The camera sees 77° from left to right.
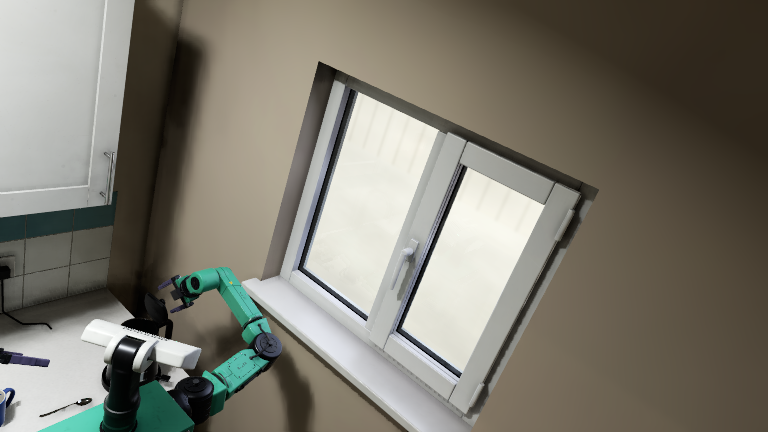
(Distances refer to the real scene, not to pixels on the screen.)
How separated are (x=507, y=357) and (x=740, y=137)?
0.73 meters

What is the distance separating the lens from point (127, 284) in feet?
6.92

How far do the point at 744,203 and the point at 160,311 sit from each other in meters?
1.59

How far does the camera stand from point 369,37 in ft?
4.23

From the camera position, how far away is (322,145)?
61.03 inches

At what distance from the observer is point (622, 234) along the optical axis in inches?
39.51

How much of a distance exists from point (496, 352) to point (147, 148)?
4.865 feet

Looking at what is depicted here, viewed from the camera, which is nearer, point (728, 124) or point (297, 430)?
point (728, 124)

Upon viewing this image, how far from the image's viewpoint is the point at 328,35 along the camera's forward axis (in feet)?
4.49

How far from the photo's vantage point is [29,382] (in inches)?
60.46

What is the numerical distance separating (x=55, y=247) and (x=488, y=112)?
1.62m

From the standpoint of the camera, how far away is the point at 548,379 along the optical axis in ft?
3.74

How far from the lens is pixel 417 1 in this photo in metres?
1.20

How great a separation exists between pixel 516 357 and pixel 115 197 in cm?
157.2

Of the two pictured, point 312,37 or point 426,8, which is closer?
point 426,8

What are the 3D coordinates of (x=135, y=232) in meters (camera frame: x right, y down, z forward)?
(-1.029, 0.068, 2.016)

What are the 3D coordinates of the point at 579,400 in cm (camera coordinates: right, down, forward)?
(44.4, 41.9, 110.4)

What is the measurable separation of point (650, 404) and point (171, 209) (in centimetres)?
173.3

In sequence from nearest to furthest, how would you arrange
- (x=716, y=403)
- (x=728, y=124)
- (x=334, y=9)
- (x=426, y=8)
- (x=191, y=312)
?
(x=728, y=124), (x=716, y=403), (x=426, y=8), (x=334, y=9), (x=191, y=312)

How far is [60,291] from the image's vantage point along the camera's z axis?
1.88 metres

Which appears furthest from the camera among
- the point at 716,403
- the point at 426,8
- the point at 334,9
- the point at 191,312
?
the point at 191,312

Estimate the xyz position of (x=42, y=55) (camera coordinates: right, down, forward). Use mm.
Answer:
(-826, -388, 1178)

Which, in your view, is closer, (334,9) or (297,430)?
(334,9)
